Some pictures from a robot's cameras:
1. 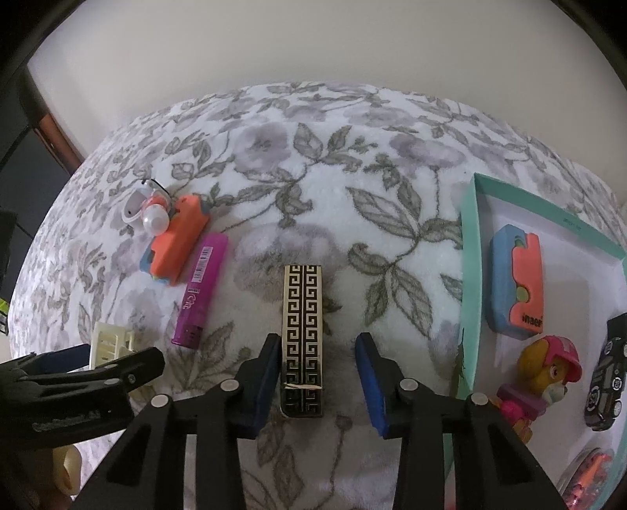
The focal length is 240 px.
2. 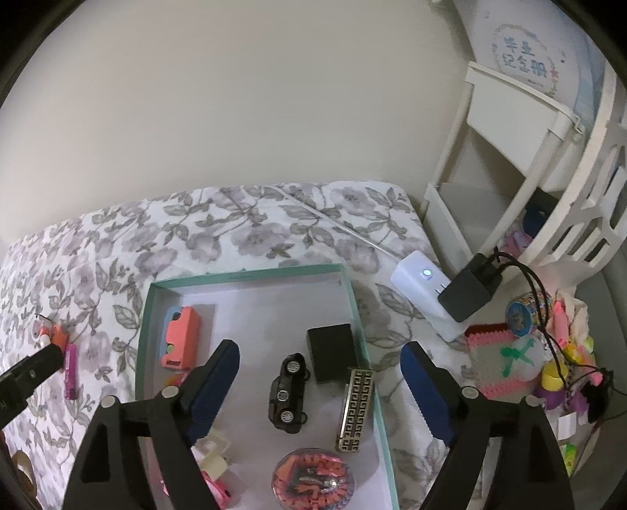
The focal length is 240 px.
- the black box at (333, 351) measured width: 4.2 centimetres.
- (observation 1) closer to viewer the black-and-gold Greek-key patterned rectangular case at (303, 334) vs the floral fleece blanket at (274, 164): The black-and-gold Greek-key patterned rectangular case.
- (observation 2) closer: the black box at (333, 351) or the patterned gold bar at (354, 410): The patterned gold bar.
